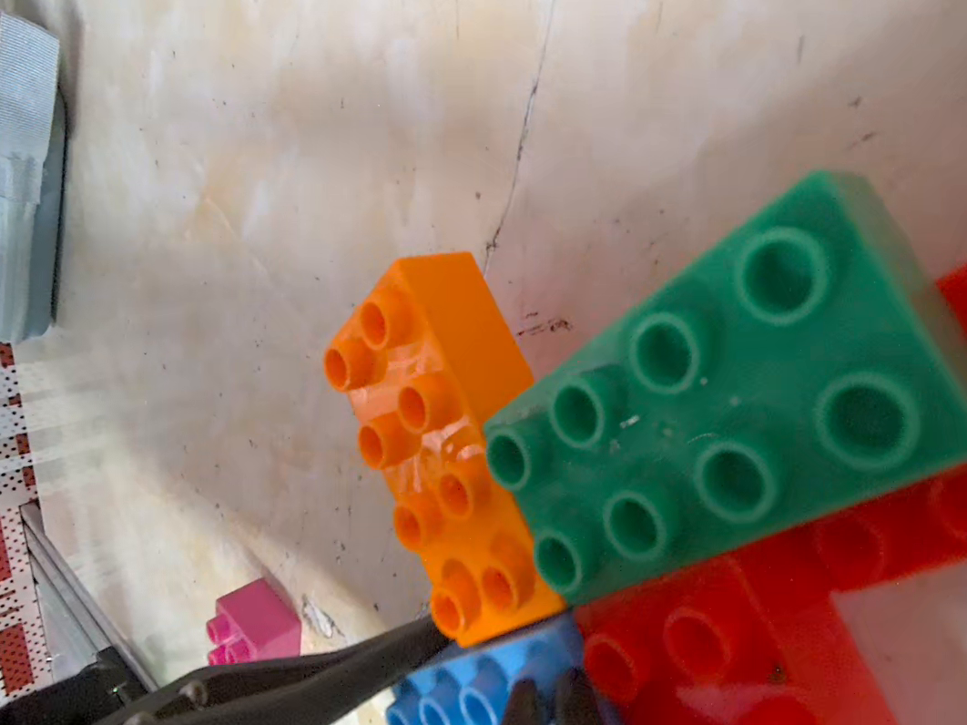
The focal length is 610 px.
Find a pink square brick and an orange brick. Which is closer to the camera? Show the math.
Pink square brick: pixel (257, 630), depth ≈ 23.7 cm
Orange brick: pixel (427, 365), depth ≈ 10.8 cm
Compare the depths: 10.8 < 23.7
Answer: orange brick
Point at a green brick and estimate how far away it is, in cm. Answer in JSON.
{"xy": [791, 384], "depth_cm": 6.8}
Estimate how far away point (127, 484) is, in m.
0.345
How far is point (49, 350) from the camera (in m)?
0.395
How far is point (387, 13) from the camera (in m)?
0.152
